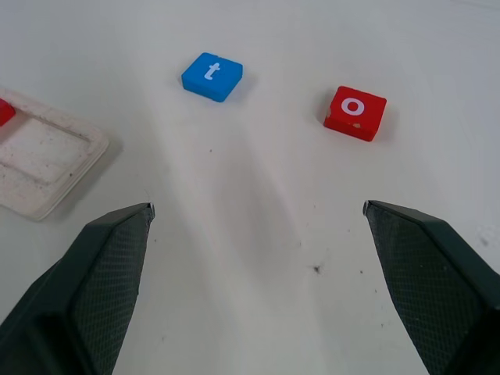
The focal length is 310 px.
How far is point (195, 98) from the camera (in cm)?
21.0
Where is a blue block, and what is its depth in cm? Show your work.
Position in the image: (212, 76)
Edges: (189, 67), (235, 85)
Size in pixels = √((235 - 189)² + (85 - 67)²) = 49 px
Actual size ≈ 3.4 cm
Depth = focal length × actual size / size in pixels = 310 × 3.4 / 49 = 21.5 cm
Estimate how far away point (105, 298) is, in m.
0.067
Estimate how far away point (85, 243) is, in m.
0.069
